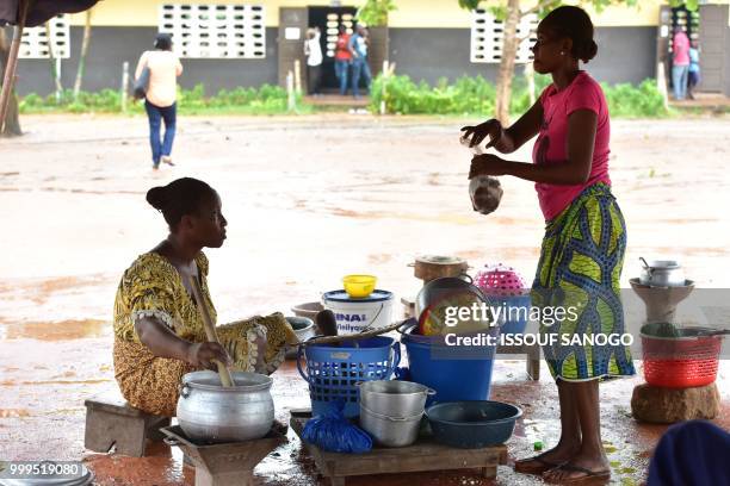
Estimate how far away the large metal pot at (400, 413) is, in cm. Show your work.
Opposite edges: (359, 391), (432, 391)
Physical size ~ 28.0 cm
Size in pixels = 432 - 359 = 73 px
Focal length ~ 1140 px
Distance = focal length * physical size / size in pixels = 1140 * 28.0 / 73 = 437.3 cm
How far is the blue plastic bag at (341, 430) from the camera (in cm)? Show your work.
Opposite edges: (302, 438), (372, 439)
Physical size ~ 26.1 cm
Size in pixels = sqrt((372 - 302)**2 + (439 - 438)**2) = 70 px
Distance = focal length * physical size / size in pixels = 1140 * 26.1 / 70 = 425.1 cm
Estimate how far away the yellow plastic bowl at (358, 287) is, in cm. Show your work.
Opposite edges: (342, 283), (376, 283)
Physical size ~ 17.8 cm
Size in pixels = 376 - 342 = 34 px
Distance = focal length * physical size / size in pixels = 1140 * 17.8 / 34 = 596.8 cm
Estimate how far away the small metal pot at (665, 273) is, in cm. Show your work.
Opposite edges: (639, 278), (686, 279)
Physical size ~ 24.2 cm
Size in pixels = sqrt((686 - 639)**2 + (279 - 278)**2) = 47 px
Distance = focal length * physical size / size in pixels = 1140 * 24.2 / 47 = 587.0 cm
